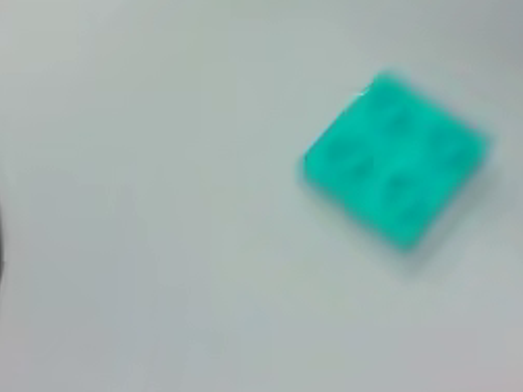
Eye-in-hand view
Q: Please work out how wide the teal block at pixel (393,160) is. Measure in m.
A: I'd estimate 0.032 m.
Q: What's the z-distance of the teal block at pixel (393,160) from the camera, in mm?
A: Roughly 283 mm.
